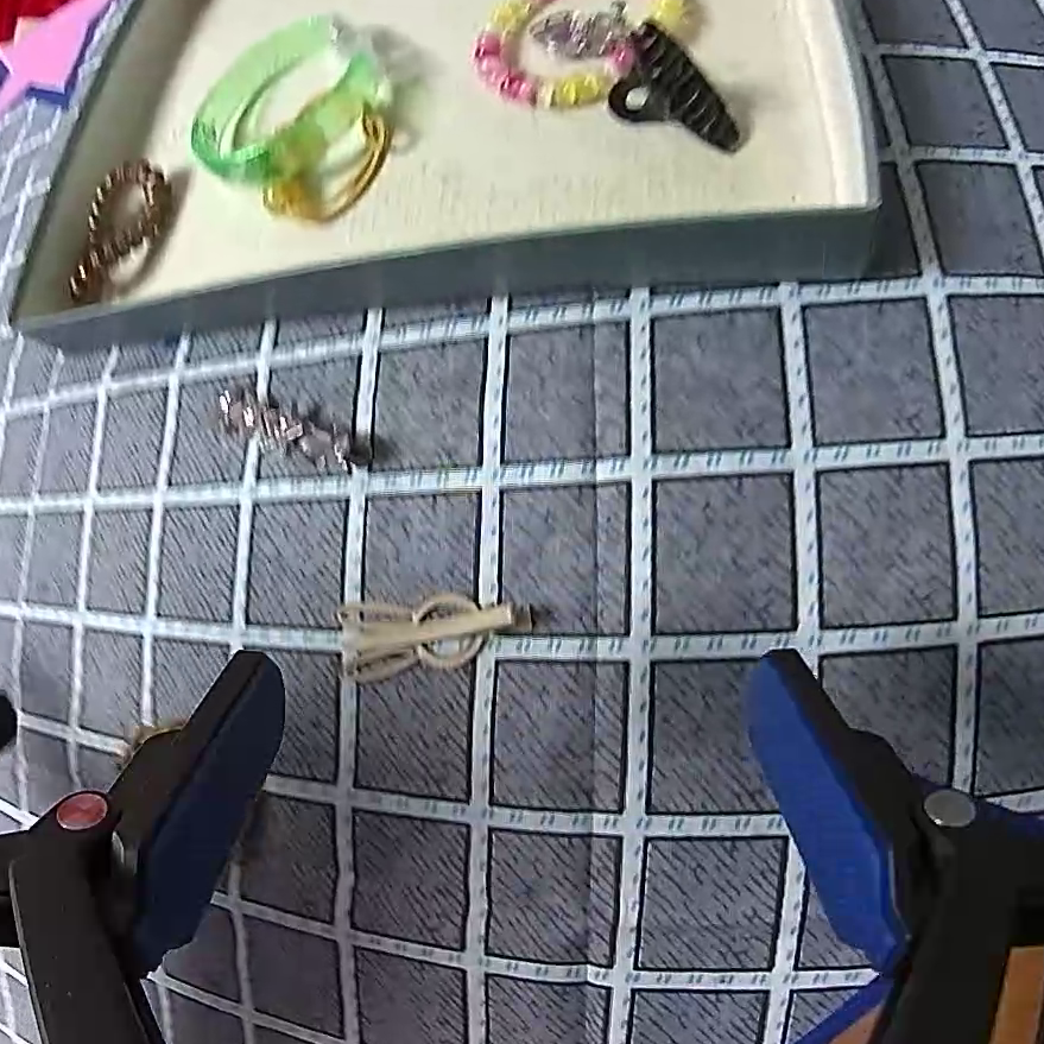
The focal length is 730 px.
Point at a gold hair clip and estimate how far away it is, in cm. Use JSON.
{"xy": [432, 625], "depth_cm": 17.9}
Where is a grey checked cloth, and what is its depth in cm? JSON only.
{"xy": [770, 399], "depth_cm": 16.7}
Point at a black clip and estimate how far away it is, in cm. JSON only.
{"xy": [679, 94], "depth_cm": 17.1}
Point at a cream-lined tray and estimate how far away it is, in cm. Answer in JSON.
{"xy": [461, 261], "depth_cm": 17.4}
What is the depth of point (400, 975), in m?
0.162
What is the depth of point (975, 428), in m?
0.149
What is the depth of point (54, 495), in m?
0.240
